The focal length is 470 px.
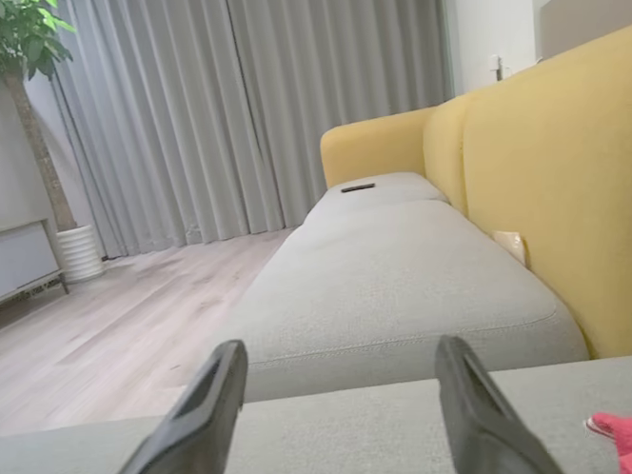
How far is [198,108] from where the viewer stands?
154.41 inches

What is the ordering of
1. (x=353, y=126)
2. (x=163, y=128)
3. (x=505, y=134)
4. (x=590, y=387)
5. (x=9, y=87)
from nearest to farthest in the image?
(x=590, y=387) < (x=505, y=134) < (x=353, y=126) < (x=9, y=87) < (x=163, y=128)

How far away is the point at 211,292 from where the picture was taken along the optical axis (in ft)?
7.868

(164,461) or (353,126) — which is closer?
(164,461)

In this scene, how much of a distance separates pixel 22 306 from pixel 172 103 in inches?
74.63

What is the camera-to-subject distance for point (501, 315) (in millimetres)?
617

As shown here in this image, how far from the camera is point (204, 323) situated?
1942 millimetres

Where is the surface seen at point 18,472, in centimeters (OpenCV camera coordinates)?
(-26.8, 20.9, 39.6)

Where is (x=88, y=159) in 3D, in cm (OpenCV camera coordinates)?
(-187.6, -62.5, 409.3)

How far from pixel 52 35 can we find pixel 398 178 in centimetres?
254.7

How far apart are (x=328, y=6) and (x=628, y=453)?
3903mm

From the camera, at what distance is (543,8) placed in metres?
1.622

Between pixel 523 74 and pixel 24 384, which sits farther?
pixel 24 384

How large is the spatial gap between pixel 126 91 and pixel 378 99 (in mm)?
1977

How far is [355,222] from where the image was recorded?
1345mm

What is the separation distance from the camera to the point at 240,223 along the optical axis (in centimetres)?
407.8

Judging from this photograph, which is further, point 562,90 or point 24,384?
point 24,384

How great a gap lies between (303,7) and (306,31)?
0.532ft

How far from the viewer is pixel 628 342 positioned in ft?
1.800

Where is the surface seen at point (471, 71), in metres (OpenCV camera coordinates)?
(0.898, -0.940, 2.847)

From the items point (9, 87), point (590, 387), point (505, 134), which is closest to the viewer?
point (590, 387)

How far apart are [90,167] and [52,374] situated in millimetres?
2783

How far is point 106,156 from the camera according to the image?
160.47 inches
